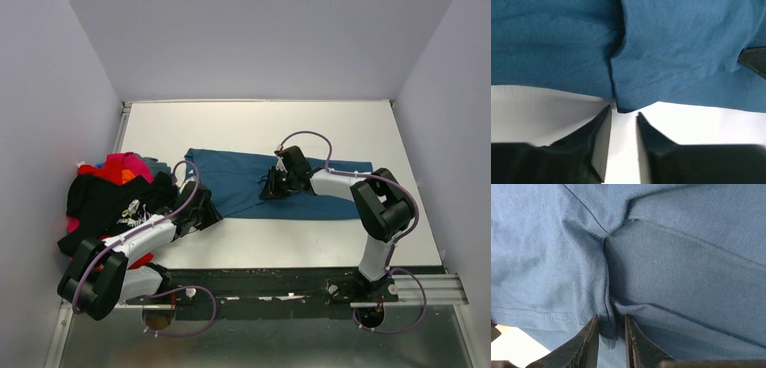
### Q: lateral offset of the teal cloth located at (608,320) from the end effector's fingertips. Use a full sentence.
The TCP must translate sideways to align with the teal cloth located at (608,320), by 0.2 cm to the left.

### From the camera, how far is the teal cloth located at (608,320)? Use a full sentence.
The range from the camera to the teal cloth located at (608,320) is 14.8 cm.

